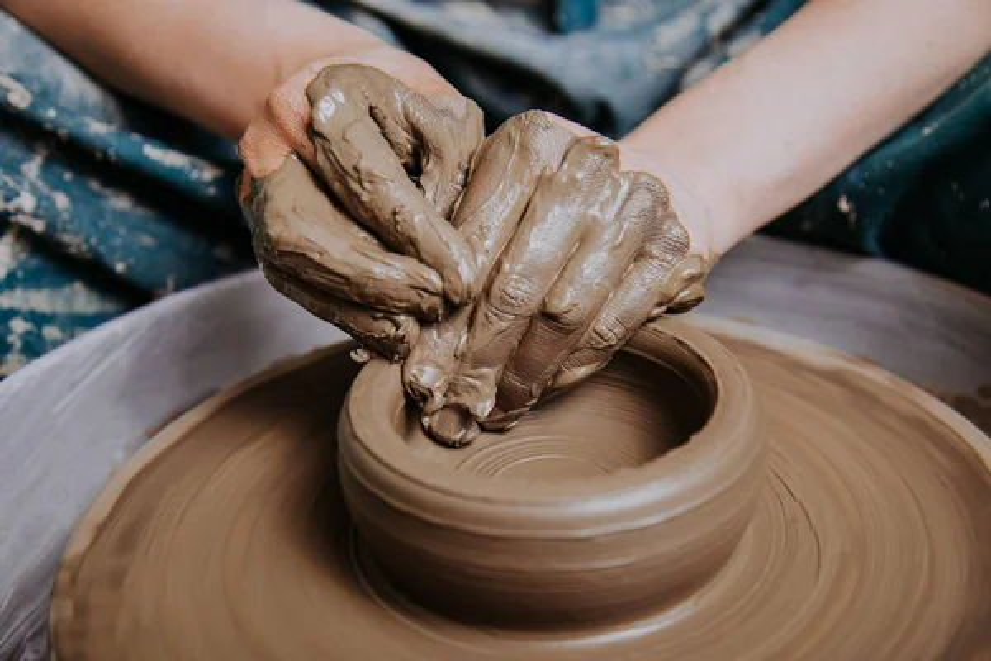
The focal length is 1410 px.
Please tell me the depth of the clay vessel rim at (598, 491) as seen from the camera. Round it. 0.51 meters
Is the point at (284, 508) nearer the camera than the wet clay pot at (564, 489), or is it the reverse? the wet clay pot at (564, 489)
From where this photo was taken, how far away is the point at (849, 498)? Round it. 0.60 meters
How far is the point at (316, 164) from where the picture was taken? Round it. 0.59 meters
